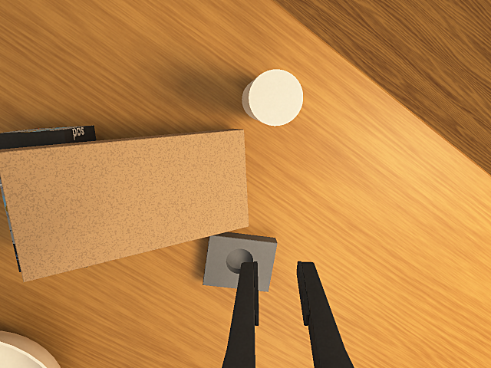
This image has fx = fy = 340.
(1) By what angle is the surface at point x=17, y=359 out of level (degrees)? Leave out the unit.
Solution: 0
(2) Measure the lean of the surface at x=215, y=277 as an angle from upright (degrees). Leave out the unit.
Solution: 90
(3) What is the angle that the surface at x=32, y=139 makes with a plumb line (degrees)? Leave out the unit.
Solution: 90
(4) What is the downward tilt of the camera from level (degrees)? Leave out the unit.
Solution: 76
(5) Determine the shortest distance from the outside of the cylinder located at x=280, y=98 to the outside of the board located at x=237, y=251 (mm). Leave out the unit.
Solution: 117
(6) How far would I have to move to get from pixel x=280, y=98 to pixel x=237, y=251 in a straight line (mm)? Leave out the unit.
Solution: 176
